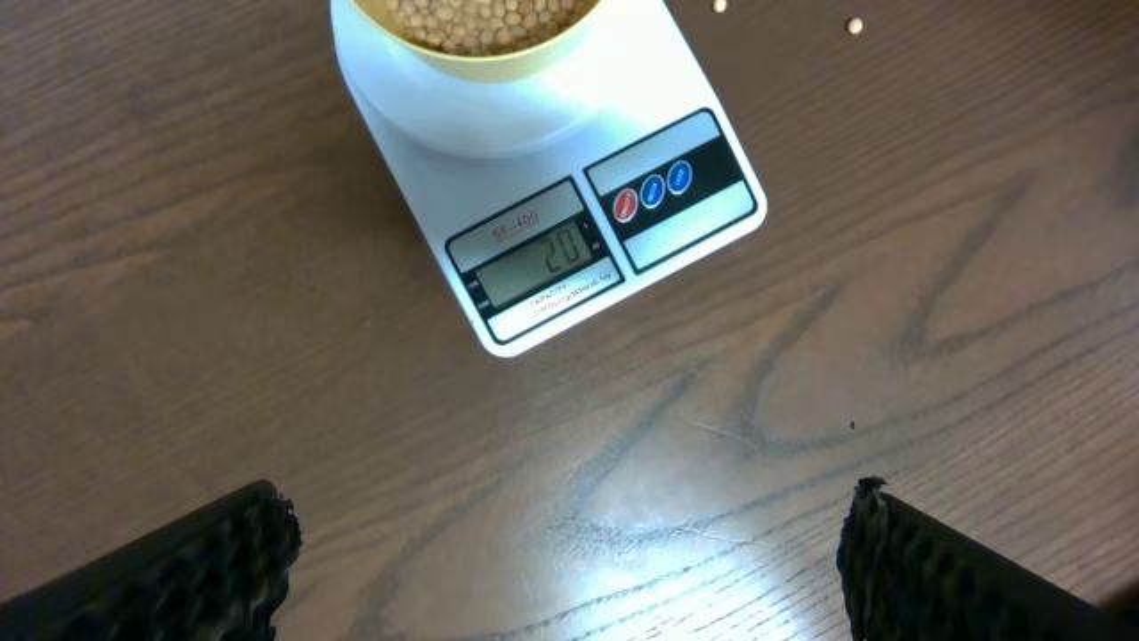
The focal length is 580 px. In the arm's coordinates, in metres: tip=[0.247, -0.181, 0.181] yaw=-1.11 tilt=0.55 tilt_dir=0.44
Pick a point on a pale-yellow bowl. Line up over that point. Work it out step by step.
Pale-yellow bowl: at (504, 68)
Spot straight below the gripper: (566, 425)
Error right in the image ≈ -0.026 m
Error up in the image ≈ 0.143 m
Image right, in the arm's axes = (cos(yaw), sin(yaw)) = (cos(-1.11), sin(-1.11)) = (0.445, -0.896)
Image up, in the arm's axes = (-sin(yaw), cos(yaw)) = (0.896, 0.445)
Move = error right · image right + error up · image up = -0.026 · (0.445, -0.896) + 0.143 · (0.896, 0.445) = (0.117, 0.087) m
Goal = tip + move = (0.247, -0.181) + (0.117, 0.087) = (0.364, -0.094) m
Distance to move = √(0.117² + 0.087²) = 0.146 m
Lined up before moving (within 0.02 m)? 0.146 ≥ 0.02, so no
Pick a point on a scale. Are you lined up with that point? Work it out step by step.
Scale: at (572, 170)
Spot straight below the gripper: (566, 425)
Error right in the image ≈ 0.001 m
Error up in the image ≈ 0.119 m
Image right, in the arm's axes = (cos(yaw), sin(yaw)) = (cos(-1.11), sin(-1.11)) = (0.445, -0.896)
Image up, in the arm's axes = (-sin(yaw), cos(yaw)) = (0.896, 0.445)
Move = error right · image right + error up · image up = 0.001 · (0.445, -0.896) + 0.119 · (0.896, 0.445) = (0.107, 0.052) m
Goal = tip + move = (0.247, -0.181) + (0.107, 0.052) = (0.354, -0.129) m
Distance to move = √(0.107² + 0.052²) = 0.119 m
Lined up (within 0.02 m)? 0.119 ≥ 0.02, so no
